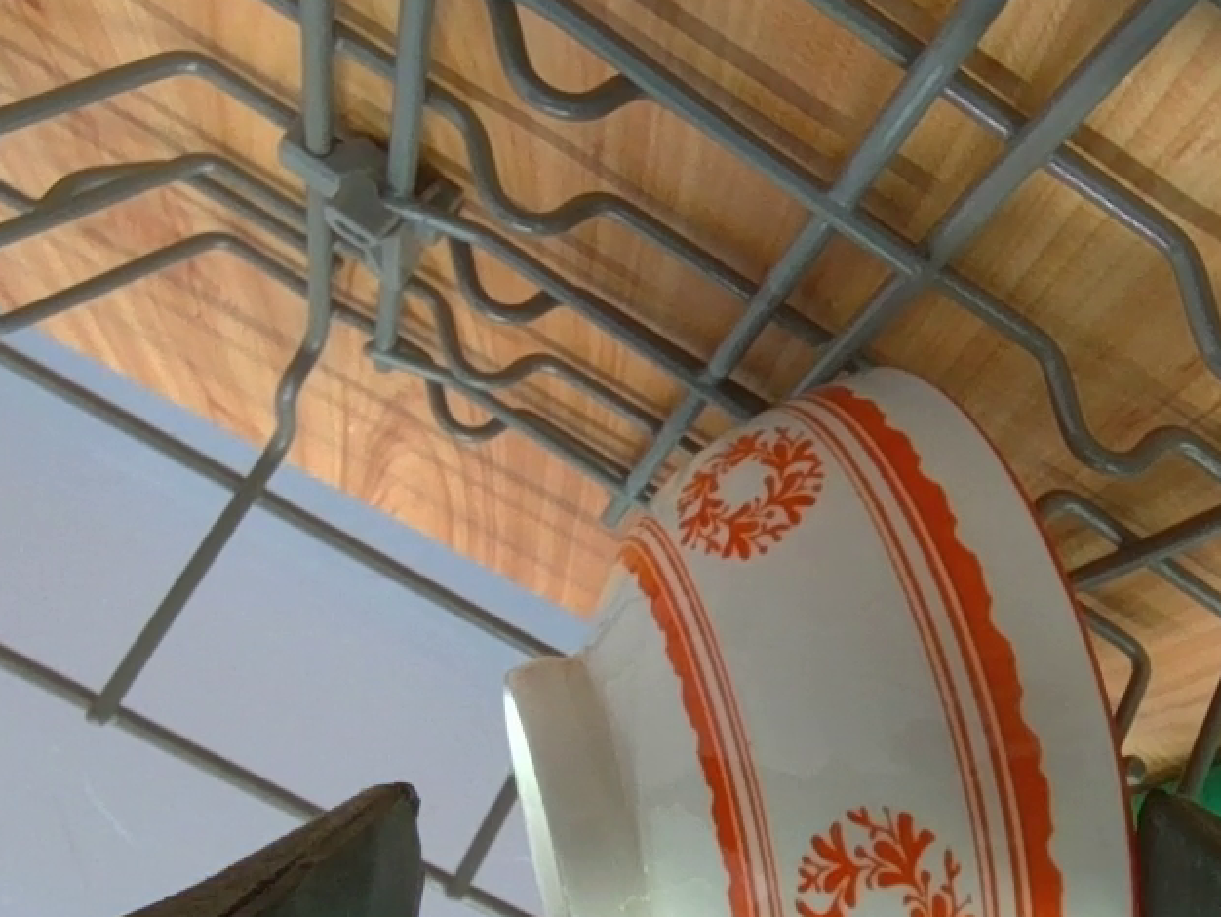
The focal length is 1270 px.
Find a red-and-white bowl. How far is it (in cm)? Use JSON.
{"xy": [853, 783], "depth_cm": 14.2}
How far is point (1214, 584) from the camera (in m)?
0.208
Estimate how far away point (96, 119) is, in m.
0.235
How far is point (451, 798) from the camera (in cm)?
41.8
